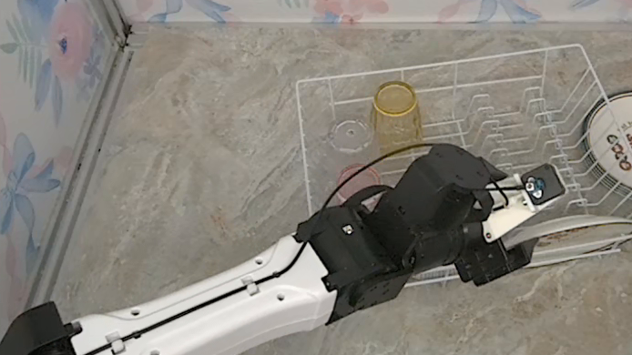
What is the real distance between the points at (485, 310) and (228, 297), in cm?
50.1
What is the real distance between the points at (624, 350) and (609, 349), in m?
0.018
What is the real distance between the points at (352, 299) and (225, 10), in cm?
82.2
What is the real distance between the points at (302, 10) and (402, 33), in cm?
18.9
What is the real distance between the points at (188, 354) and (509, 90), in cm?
78.2
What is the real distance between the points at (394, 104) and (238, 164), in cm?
26.6
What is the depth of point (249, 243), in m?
0.964
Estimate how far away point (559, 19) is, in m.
1.264
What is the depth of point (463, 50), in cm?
120.0
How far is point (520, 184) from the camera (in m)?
0.625
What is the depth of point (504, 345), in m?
0.877
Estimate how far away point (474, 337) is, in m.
0.881
